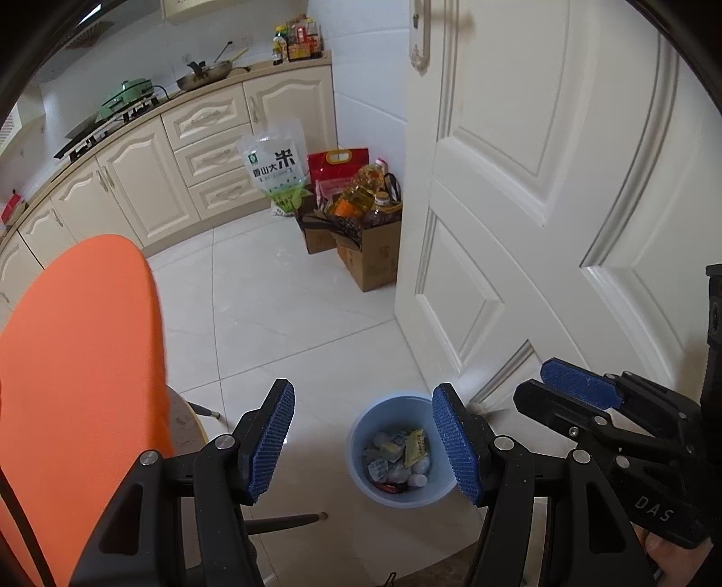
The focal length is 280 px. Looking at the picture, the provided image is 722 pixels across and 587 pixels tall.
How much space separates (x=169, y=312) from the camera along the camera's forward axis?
3.631 feet

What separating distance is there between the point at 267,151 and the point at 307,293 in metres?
0.715

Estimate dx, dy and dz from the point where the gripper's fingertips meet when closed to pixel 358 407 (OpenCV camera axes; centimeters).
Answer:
(-2.1, 28.0, 73.6)

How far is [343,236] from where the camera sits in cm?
101.5

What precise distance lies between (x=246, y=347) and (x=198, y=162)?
3.181 ft

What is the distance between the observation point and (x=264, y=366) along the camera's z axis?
95.3cm

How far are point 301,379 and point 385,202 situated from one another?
0.660m

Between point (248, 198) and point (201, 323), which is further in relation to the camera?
point (248, 198)

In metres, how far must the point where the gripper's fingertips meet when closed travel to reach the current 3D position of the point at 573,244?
0.261

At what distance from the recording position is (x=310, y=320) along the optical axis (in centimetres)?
106.7

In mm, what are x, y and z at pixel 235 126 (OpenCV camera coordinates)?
(-623, -866, 1064)

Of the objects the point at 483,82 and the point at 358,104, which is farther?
the point at 358,104

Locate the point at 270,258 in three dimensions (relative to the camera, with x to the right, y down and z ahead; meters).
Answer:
(-0.447, -0.232, 1.275)

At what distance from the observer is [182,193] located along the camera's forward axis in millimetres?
1208

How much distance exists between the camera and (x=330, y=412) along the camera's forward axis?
2.816 ft

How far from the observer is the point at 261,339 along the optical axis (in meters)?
1.022

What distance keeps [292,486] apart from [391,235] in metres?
0.863

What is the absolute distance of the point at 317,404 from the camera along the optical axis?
874 millimetres

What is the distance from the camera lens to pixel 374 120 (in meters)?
0.877

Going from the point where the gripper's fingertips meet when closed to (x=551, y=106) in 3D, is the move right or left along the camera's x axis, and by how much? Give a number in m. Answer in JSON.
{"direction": "right", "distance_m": 0.182}

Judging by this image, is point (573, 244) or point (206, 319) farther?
point (206, 319)

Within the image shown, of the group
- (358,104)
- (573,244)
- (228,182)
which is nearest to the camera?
(573,244)

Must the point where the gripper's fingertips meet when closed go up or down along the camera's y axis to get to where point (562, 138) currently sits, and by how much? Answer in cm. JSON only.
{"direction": "up", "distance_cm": 19.9}

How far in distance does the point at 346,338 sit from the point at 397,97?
0.829 metres

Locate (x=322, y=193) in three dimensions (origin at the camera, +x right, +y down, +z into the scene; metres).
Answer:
(-0.174, -0.463, 1.081)

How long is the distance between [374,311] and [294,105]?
1040 mm

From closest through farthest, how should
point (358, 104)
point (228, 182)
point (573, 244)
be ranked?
point (573, 244)
point (358, 104)
point (228, 182)
